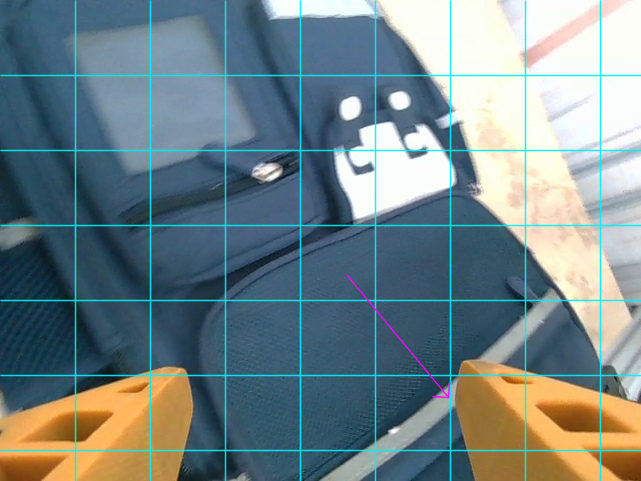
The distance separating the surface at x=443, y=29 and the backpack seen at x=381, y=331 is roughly forty-seven centimetres.
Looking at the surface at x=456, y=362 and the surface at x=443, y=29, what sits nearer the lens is the surface at x=456, y=362.
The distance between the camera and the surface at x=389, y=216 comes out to twenty-five centimetres.
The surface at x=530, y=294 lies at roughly thirty centimetres from the camera.
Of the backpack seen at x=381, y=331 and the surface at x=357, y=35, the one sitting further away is the surface at x=357, y=35.
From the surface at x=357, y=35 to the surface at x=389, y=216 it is fourteen centimetres.
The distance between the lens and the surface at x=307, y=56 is twenty-six centimetres.
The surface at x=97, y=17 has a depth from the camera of nineteen centimetres.
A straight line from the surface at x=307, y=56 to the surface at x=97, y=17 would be twelve centimetres long.
